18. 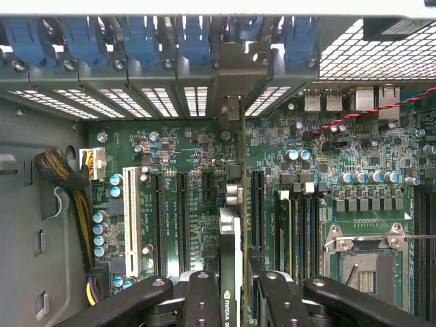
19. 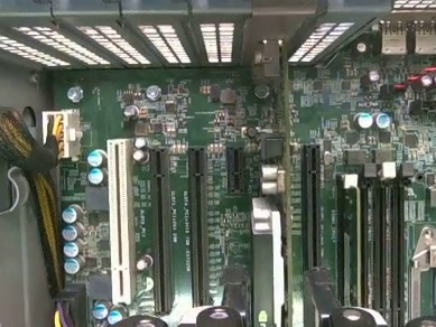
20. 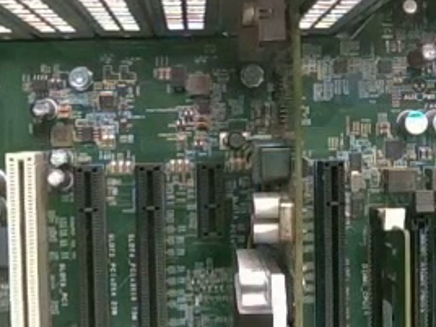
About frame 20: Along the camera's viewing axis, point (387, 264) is 0.216m out.
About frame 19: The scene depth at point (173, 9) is 0.130m.
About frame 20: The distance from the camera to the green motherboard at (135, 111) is 0.220m.
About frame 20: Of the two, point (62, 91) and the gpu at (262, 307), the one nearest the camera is the gpu at (262, 307).
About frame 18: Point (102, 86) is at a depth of 0.121m.
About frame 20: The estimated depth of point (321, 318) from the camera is 0.221m.
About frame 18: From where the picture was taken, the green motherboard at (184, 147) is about 0.221m away.
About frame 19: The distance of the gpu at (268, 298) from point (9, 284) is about 0.118m.
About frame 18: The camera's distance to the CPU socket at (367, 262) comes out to 0.229m.
